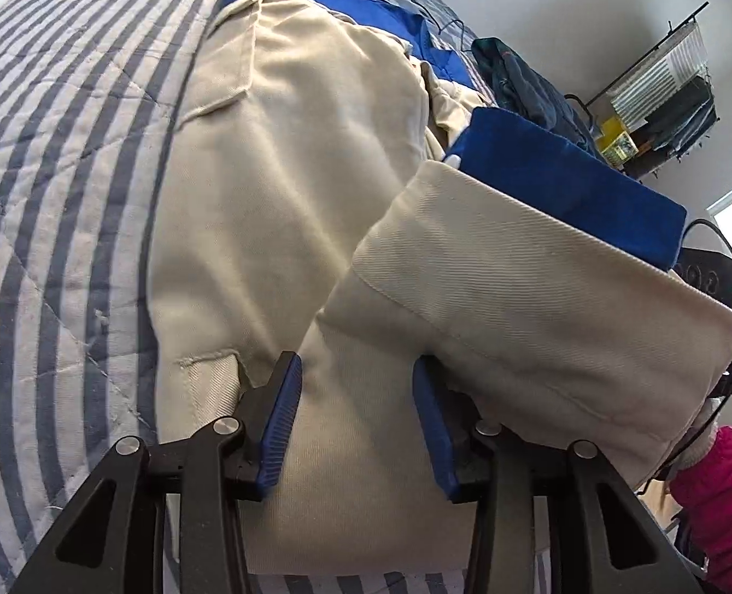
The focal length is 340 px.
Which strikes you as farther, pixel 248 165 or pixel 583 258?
pixel 248 165

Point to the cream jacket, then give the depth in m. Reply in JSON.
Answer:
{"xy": [294, 195], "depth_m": 0.130}

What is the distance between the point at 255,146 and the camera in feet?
0.417

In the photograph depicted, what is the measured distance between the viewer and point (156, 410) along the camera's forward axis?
10.4 centimetres

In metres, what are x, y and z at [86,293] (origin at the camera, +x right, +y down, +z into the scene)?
(-0.114, 0.000, 0.103)

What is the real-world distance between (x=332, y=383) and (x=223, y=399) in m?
0.038

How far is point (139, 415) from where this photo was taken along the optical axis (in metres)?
0.102

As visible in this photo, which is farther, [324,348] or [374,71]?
[374,71]

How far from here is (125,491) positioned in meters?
0.048

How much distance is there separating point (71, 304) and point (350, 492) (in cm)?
12.8

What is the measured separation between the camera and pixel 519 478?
2.30 inches

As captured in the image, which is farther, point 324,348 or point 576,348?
point 324,348

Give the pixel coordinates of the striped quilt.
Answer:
(27,205)

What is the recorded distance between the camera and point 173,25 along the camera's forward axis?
0.178m

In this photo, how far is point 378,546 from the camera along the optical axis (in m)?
0.090

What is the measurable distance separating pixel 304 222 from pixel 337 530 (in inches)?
4.46

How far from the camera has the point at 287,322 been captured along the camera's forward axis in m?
0.125

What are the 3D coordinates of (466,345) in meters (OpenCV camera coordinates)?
(0.030, 0.015, 0.096)

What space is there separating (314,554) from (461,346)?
8.3 cm
